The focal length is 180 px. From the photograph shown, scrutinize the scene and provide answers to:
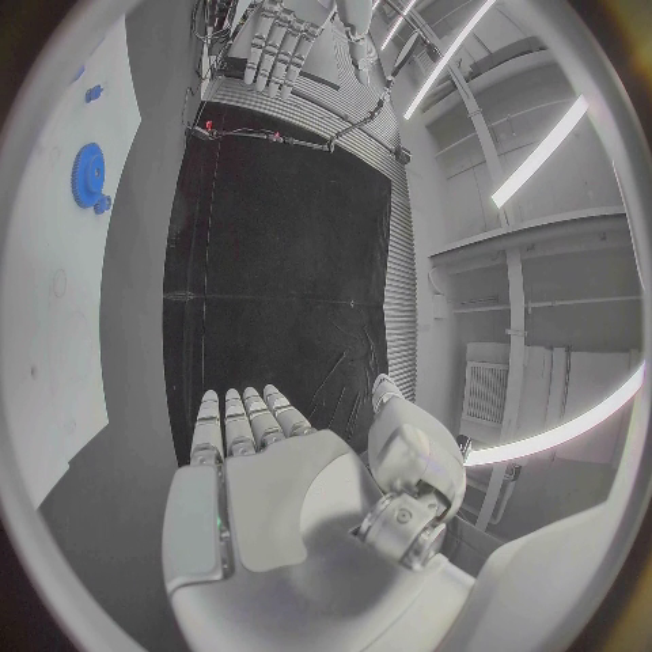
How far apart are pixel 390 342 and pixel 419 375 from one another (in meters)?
0.590

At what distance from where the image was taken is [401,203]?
161.0 centimetres

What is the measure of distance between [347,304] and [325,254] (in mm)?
315

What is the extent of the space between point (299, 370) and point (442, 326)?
1.929 m

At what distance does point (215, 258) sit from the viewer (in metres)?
0.818

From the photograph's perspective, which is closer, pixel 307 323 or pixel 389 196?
pixel 307 323

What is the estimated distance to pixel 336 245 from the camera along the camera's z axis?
1.153 metres

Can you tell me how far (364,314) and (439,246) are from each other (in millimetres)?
1626

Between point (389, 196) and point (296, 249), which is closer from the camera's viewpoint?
point (296, 249)

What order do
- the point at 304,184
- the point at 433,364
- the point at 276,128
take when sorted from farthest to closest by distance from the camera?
the point at 433,364
the point at 304,184
the point at 276,128

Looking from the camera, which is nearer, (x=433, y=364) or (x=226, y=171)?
(x=226, y=171)

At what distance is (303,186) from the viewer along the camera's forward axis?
99.7 cm

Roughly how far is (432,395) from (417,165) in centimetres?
242.2

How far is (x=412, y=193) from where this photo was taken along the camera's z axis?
177.7 cm

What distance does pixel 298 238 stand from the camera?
1021 mm

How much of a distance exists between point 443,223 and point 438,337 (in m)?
1.353

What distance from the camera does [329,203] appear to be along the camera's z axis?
1.092 m

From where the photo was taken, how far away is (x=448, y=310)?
6.883 feet

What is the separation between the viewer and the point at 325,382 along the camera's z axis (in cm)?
112.0

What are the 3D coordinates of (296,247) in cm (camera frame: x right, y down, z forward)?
(-13.2, -36.2, 102.2)

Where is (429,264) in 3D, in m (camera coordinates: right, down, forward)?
(1.309, -0.585, 1.898)

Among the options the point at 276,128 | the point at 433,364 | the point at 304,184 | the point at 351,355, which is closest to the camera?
the point at 276,128

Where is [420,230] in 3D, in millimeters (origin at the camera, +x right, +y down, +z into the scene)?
(1165, -884, 1821)
